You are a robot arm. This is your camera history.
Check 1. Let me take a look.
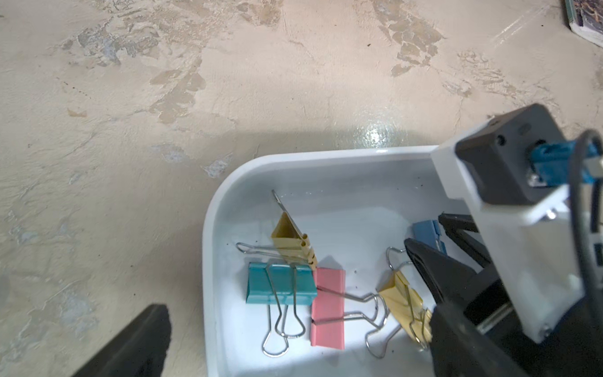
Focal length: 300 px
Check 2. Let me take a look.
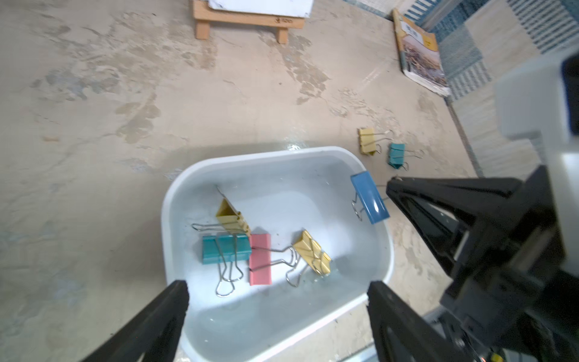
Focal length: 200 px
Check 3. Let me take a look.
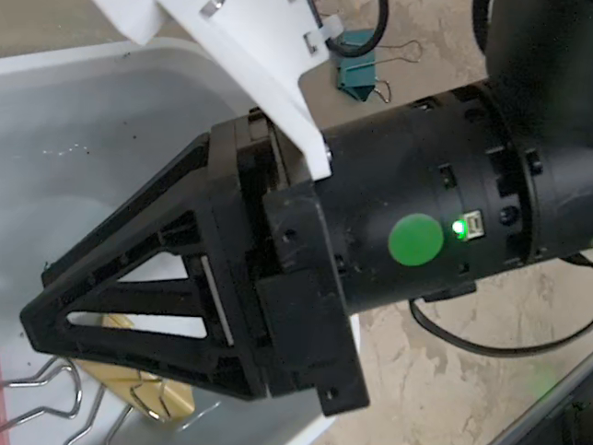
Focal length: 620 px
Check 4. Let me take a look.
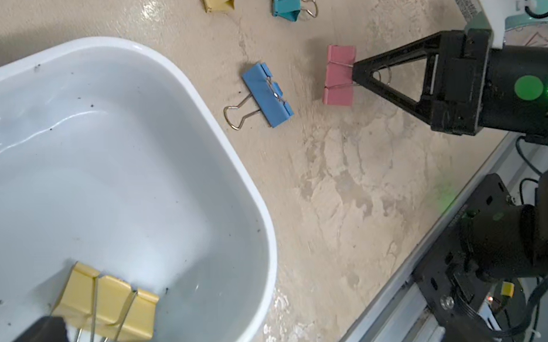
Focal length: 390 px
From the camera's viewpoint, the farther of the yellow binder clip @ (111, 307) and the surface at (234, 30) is the surface at (234, 30).
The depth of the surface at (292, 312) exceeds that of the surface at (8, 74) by 14.9 cm.
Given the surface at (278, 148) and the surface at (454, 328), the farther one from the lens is the surface at (278, 148).
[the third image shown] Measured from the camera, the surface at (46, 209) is 26.0 cm away.
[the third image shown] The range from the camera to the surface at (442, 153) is 17.7 cm.
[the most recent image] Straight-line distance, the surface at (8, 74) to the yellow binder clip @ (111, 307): 12.3 cm.
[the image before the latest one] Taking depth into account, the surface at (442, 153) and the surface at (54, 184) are 17.3 cm apart.
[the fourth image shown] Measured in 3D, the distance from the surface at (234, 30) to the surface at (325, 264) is 20.1 cm.
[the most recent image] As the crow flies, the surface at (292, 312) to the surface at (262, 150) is 11.8 cm.
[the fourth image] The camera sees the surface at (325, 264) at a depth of 33.7 cm.
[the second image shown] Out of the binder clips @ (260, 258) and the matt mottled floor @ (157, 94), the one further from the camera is the matt mottled floor.
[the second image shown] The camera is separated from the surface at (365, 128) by 42.1 cm.
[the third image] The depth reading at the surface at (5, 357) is 23.0 cm.
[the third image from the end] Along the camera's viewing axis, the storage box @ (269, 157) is 21.3 cm out.
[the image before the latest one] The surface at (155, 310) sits 18.6 cm from the camera.
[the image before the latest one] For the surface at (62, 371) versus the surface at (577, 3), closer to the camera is the surface at (577, 3).
